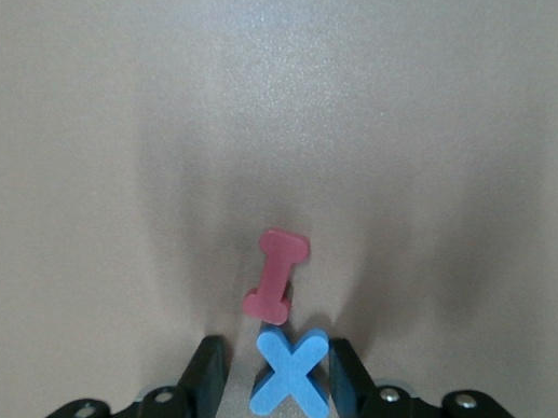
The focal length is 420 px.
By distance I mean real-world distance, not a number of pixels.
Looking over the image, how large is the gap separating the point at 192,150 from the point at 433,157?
0.084m

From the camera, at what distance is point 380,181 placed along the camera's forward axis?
5.65 inches

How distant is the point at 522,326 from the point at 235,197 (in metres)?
0.113

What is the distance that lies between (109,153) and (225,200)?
0.045m

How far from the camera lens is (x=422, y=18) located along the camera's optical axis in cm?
13.5

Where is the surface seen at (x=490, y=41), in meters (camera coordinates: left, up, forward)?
(-0.070, 0.056, 0.133)

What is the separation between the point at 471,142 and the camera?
5.43 inches

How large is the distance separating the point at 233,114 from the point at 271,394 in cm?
10.0

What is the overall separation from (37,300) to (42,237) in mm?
25

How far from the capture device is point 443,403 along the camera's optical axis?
10.4 centimetres

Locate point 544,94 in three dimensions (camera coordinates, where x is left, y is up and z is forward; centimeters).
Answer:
(-8.9, 3.8, 13.3)

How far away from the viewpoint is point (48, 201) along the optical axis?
160 millimetres

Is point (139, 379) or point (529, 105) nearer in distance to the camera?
point (529, 105)

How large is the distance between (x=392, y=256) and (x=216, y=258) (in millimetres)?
63

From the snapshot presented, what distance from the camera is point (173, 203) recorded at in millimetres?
154

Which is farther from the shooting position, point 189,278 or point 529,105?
point 189,278

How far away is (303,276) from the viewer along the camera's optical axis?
0.496 ft

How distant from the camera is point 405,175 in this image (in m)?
0.142

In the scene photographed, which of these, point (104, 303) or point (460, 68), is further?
point (104, 303)

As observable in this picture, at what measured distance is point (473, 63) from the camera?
135 mm

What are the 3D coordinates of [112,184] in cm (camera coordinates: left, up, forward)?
(6.0, 0.9, 15.6)
